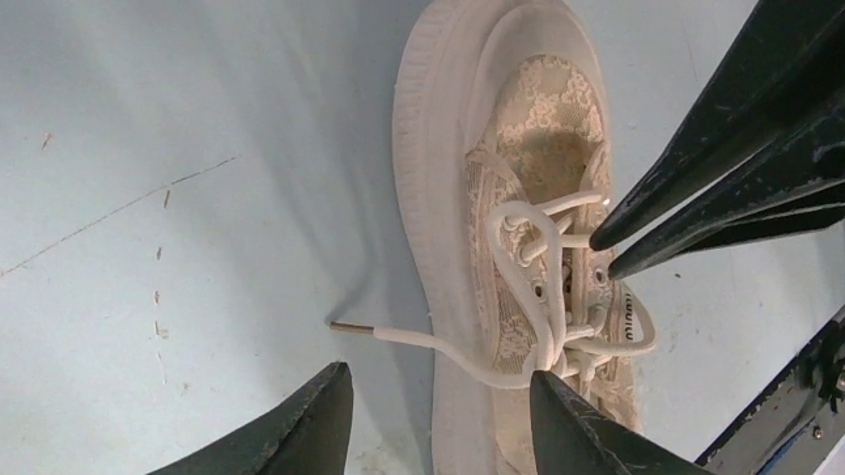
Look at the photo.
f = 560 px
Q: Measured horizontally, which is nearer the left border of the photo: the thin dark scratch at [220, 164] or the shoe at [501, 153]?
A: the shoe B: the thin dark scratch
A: B: the thin dark scratch
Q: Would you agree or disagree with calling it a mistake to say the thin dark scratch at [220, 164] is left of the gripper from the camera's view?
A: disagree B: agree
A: A: disagree
